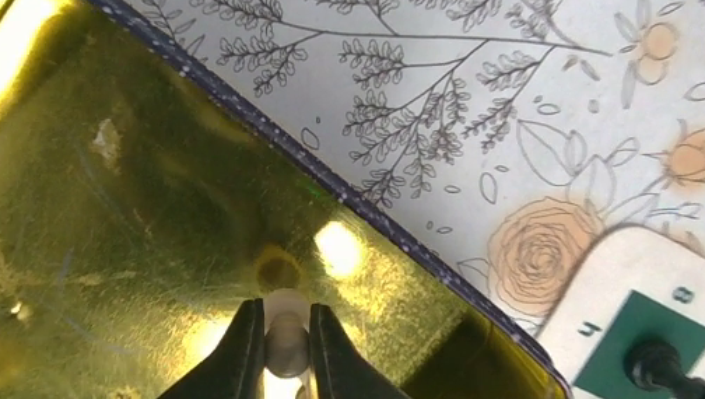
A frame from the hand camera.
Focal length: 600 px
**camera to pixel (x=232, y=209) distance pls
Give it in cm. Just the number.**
17.0

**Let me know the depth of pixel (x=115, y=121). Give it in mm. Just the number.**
160

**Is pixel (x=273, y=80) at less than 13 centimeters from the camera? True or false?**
false

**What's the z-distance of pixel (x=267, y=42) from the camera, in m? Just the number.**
0.167

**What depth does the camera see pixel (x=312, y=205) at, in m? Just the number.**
0.174

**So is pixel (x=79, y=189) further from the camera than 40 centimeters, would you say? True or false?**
false

